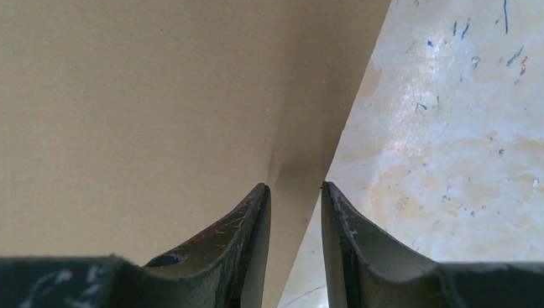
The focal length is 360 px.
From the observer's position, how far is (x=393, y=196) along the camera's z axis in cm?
21.9

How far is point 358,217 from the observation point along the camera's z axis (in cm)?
10.3

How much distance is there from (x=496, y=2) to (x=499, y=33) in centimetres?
1.5

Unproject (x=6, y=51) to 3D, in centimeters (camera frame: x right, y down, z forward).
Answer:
(-11.9, -4.6, 17.1)

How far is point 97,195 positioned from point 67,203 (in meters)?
0.018

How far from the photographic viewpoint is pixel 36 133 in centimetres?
18.6

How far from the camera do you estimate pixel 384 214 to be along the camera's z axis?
22.5 centimetres

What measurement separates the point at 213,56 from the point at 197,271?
0.116 metres

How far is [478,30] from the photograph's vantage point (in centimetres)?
17.2

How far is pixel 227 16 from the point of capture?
15.4 centimetres

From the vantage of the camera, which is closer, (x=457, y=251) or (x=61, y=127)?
(x=61, y=127)

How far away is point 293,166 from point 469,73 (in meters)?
0.106

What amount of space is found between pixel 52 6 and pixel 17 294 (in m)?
0.166

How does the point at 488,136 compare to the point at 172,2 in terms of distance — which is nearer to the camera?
the point at 172,2

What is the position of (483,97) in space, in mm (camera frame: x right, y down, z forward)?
(114, -30, 185)

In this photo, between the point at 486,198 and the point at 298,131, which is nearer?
the point at 298,131

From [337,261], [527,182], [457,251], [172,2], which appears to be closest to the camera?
[337,261]

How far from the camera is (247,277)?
0.092m

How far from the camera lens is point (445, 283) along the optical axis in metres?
0.034

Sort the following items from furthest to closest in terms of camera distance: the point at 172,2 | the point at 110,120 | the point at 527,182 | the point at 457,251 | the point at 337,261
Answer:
1. the point at 457,251
2. the point at 527,182
3. the point at 110,120
4. the point at 172,2
5. the point at 337,261

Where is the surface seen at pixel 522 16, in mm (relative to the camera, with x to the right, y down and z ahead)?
(125, -68, 166)

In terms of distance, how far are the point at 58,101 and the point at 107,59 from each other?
0.034 m

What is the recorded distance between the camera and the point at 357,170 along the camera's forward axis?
8.50 inches
